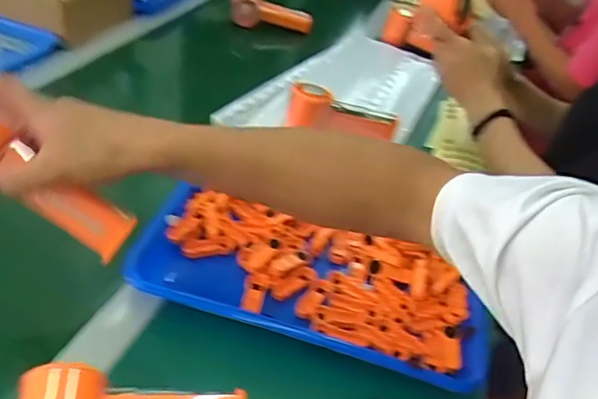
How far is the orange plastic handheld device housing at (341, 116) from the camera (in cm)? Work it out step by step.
Endpoints: (288, 103), (398, 119)
Physical span ≈ 15.2 cm
Apparent span = √((398 - 288)² + (119 - 103)²) = 111 px
Focal length ≈ 500 px
Depth = focal length · physical span / apparent span = 500 · 15.2 / 111 = 68.5 cm
